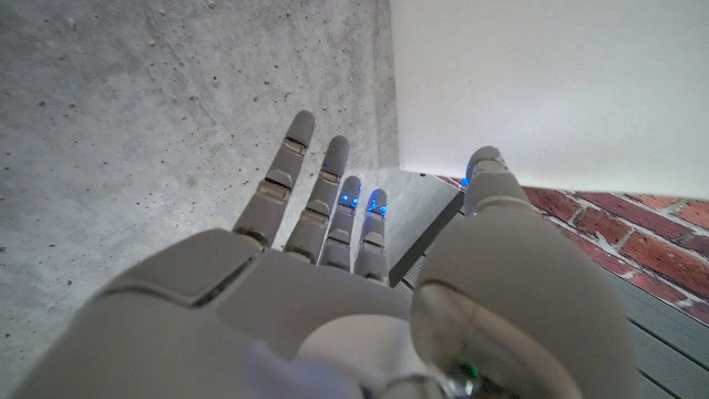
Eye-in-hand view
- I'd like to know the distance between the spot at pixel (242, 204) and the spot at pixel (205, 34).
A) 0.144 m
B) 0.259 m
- B) 0.259 m
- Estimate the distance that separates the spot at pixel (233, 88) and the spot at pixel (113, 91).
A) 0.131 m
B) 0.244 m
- A) 0.131 m
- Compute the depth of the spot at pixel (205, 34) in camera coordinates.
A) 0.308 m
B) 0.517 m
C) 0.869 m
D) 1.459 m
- A) 0.308 m
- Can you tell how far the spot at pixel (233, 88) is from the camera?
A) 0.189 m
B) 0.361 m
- B) 0.361 m
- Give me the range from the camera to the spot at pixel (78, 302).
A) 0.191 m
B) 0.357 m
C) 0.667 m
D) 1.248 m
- B) 0.357 m
